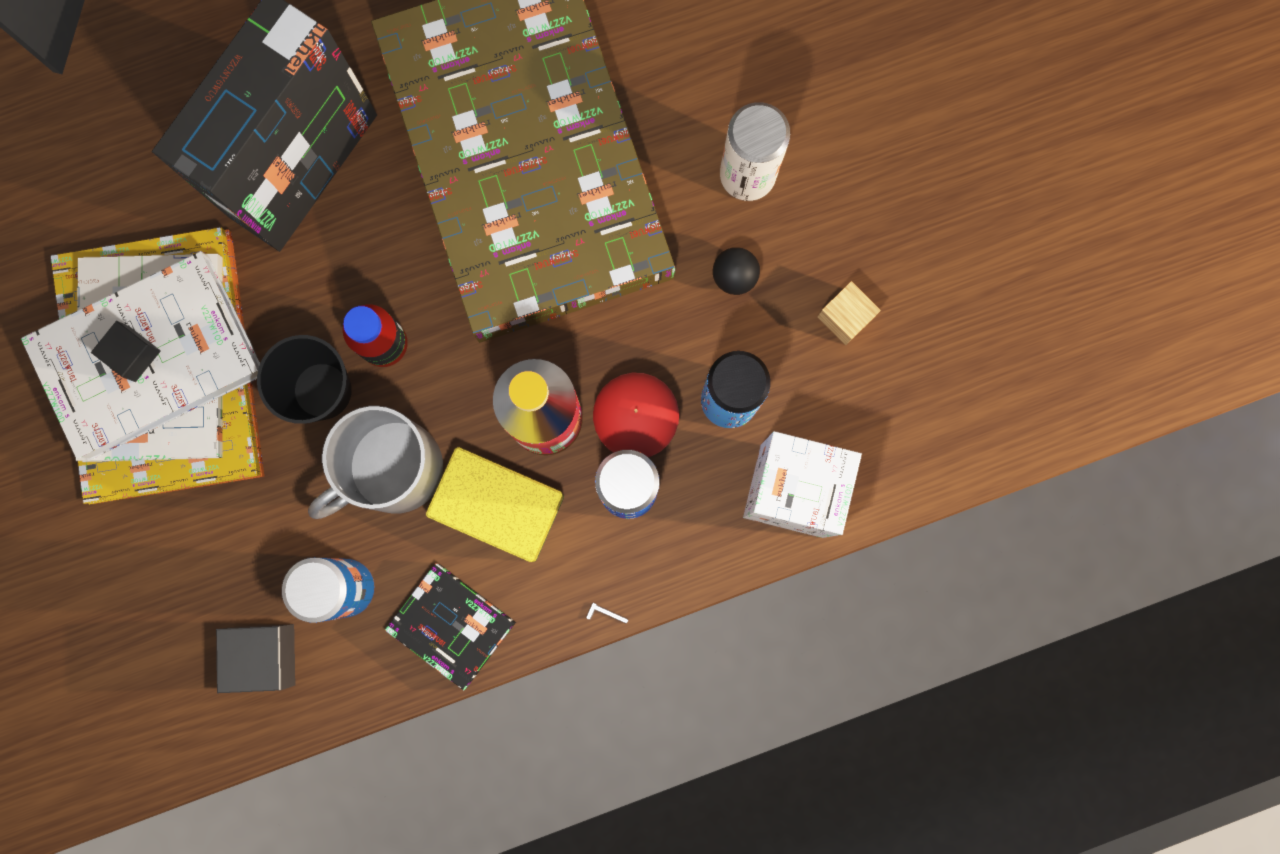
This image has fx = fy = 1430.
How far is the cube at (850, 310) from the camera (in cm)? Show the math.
Physical span ≈ 4.4 cm
Edge pixels: (831, 330), (865, 296)
Span in pixels = sqrt((865 - 831)^2 + (330 - 296)^2) = 48 px
Depth = focal length * physical span / span in pixels = 1430 * 4.4 / 48 = 131.1 cm
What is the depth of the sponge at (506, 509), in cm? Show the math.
Physical span ≈ 10.6 cm
Edge pixels: (441, 481), (549, 528)
Span in pixels = sqrt((549 - 441)^2 + (528 - 481)^2) = 118 px
Depth = focal length * physical span / span in pixels = 1430 * 10.6 / 118 = 128.5 cm
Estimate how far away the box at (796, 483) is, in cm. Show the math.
Physical span ≈ 8.2 cm
Edge pixels: (754, 473), (850, 497)
Span in pixels = sqrt((850 - 754)^2 + (497 - 473)^2) = 99 px
Depth = focal length * physical span / span in pixels = 1430 * 8.2 / 99 = 118.4 cm
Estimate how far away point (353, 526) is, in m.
1.313
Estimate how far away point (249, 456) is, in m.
1.296
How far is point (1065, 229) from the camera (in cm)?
134.0
